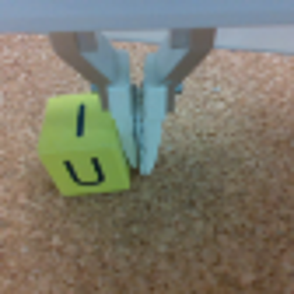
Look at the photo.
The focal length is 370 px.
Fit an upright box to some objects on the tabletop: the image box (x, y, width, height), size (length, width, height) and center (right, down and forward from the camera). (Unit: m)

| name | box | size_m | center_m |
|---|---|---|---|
| yellow-green cube | [38, 94, 92, 102] | [0.041, 0.038, 0.029] | [-0.030, 0.000, 0.182] |

